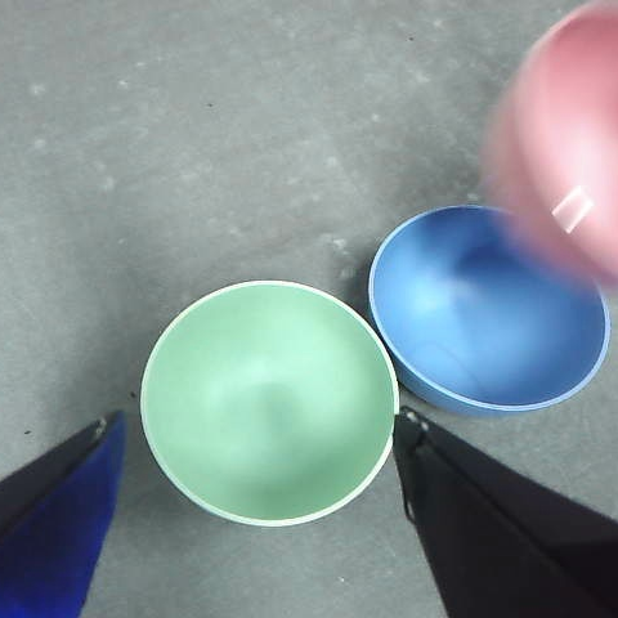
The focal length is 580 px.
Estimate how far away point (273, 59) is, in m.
0.591
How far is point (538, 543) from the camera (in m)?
0.078
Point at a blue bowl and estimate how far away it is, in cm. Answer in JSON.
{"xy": [487, 334], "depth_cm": 42.5}
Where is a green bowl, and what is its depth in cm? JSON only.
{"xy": [269, 383], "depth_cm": 41.0}
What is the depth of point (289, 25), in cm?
61.8
